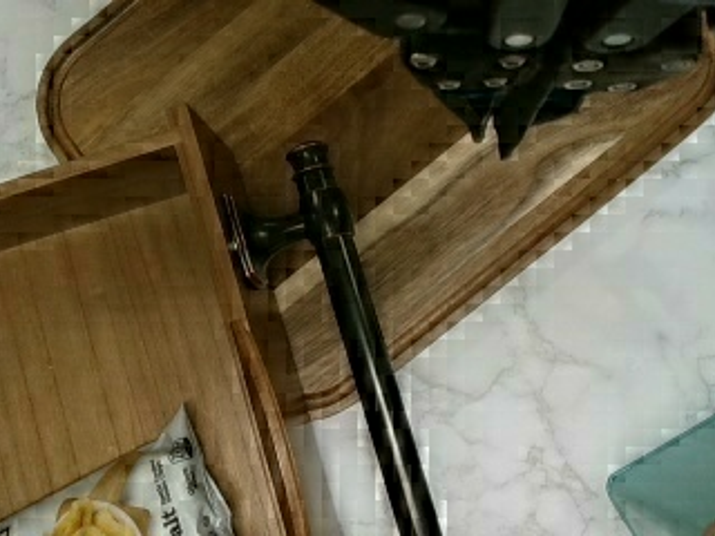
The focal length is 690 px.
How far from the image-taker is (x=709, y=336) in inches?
16.98

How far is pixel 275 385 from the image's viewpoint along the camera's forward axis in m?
0.359

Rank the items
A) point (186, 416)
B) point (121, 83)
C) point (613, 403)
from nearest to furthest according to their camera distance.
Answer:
point (186, 416)
point (613, 403)
point (121, 83)

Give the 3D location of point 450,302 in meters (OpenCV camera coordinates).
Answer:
(0.059, 0.022, 0.437)

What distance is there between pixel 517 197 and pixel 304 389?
18.1 centimetres

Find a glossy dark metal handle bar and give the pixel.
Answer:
(360, 336)

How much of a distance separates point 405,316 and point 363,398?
0.282 ft

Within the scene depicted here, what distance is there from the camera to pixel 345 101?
1.486 ft

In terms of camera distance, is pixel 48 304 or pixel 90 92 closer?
pixel 48 304

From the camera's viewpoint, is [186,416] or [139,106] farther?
[139,106]

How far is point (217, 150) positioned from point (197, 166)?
53 mm

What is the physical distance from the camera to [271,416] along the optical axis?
13.92 inches

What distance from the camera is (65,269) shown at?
0.438 metres

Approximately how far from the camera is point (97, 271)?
43.6cm

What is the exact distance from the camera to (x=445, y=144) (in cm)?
44.4

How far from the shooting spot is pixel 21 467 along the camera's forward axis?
42.6 cm

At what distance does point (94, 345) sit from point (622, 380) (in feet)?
1.083

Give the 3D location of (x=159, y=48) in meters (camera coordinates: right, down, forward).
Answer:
(-0.135, -0.150, 0.469)
